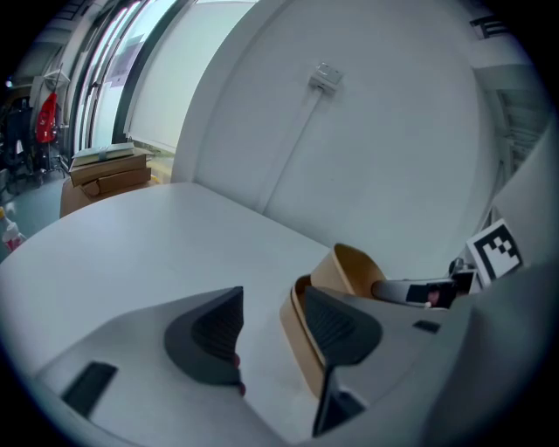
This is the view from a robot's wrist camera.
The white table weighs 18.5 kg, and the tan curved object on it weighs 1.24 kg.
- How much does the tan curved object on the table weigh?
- 1.24 kg
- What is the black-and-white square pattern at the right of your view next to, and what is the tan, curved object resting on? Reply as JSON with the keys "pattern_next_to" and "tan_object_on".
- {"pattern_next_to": "white wall", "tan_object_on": "white table"}
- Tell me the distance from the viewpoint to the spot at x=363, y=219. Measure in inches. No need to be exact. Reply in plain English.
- Somewhere near 19 inches.
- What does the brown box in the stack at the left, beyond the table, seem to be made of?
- Cardboard
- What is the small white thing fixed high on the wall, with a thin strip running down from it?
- A wall socket or switch box
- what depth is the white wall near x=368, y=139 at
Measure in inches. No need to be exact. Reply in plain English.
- About 14 inches from the camera.
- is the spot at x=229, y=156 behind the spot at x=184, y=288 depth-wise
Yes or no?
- Yes
